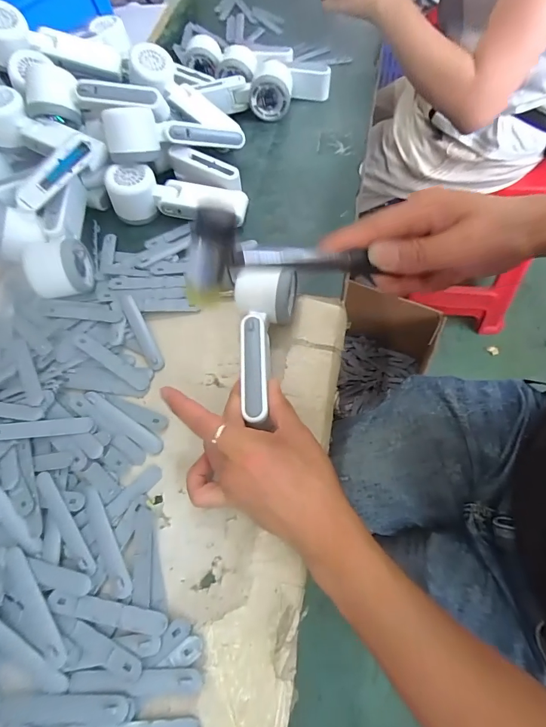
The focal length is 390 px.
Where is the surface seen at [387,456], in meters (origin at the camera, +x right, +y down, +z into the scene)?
(0.128, 0.104, 0.433)

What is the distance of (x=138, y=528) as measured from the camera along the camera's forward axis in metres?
0.325

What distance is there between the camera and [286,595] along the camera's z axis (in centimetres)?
30.0

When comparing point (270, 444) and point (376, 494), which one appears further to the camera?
point (376, 494)

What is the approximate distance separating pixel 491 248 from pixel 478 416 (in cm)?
25.4

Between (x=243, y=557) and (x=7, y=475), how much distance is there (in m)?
0.217

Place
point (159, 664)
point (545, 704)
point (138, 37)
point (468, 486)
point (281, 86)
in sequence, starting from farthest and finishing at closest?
point (138, 37)
point (281, 86)
point (468, 486)
point (159, 664)
point (545, 704)

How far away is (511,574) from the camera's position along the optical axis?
1.181ft

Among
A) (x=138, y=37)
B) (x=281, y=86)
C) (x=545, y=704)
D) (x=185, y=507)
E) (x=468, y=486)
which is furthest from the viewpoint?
(x=138, y=37)

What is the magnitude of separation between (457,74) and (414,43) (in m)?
0.094

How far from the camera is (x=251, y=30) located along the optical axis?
690mm

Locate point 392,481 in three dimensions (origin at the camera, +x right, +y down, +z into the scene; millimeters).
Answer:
(130, 128, 422)

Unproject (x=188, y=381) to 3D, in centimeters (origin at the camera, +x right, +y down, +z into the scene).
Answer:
(-8.4, 1.8, 38.5)

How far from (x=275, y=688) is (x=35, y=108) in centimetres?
62.9

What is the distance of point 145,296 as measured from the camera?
0.427 metres

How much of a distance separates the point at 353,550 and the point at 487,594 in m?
0.202

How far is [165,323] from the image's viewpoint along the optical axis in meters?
0.428

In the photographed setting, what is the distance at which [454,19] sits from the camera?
604mm

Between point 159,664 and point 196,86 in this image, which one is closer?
point 159,664

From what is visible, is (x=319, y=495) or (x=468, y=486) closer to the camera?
(x=319, y=495)

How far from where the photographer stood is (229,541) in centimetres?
32.1

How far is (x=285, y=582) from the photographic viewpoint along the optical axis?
1.001 ft

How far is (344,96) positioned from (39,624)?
72.8cm
